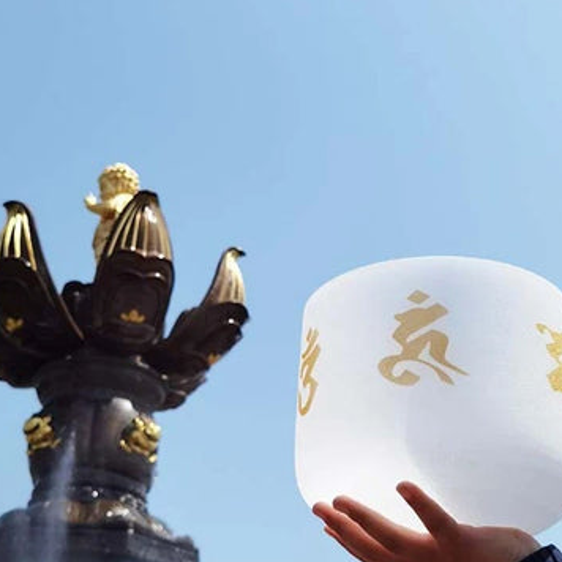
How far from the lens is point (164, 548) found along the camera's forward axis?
466 inches

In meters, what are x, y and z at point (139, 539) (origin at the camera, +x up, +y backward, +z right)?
(-2.96, -11.59, -1.62)

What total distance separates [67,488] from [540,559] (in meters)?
11.4

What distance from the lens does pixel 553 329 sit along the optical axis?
1.47 metres

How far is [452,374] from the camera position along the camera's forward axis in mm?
1376

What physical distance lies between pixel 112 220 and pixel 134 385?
9.03 feet

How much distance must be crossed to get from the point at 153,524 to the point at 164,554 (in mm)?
372

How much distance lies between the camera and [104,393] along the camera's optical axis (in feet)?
41.7

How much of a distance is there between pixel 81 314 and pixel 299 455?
1181cm

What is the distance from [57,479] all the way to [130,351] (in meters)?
1.86

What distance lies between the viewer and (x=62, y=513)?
11.6 m

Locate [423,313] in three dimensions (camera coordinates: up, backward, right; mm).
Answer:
(-45, -1420, 197)

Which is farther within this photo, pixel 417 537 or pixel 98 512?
pixel 98 512

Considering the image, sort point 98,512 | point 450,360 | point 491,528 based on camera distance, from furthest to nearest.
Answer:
point 98,512, point 450,360, point 491,528

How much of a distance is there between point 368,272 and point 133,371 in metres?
11.7

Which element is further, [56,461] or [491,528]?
[56,461]

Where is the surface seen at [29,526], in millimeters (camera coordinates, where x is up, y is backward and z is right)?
(-2793, -11501, -2870)

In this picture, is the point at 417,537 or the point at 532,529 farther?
the point at 532,529

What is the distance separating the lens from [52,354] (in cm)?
1310

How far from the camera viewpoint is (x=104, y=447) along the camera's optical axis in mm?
12224

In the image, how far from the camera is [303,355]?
159cm

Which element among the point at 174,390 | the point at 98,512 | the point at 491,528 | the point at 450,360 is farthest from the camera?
the point at 174,390

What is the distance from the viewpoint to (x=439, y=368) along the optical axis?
138 cm
